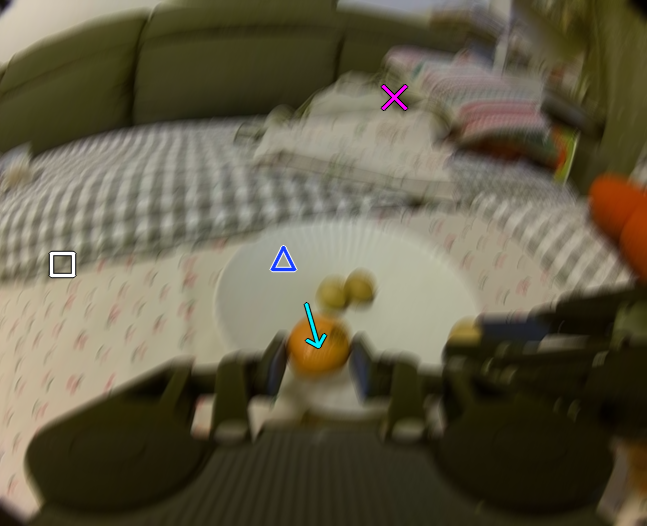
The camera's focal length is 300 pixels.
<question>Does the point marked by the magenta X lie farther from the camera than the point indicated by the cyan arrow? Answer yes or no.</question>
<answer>yes</answer>
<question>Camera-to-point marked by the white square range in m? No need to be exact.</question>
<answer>0.27 meters</answer>
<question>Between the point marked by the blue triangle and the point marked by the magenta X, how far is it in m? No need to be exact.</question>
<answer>0.54 meters</answer>
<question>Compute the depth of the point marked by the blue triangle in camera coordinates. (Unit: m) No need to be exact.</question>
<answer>0.28 meters</answer>
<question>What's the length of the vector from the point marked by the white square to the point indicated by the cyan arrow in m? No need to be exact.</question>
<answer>0.34 meters</answer>
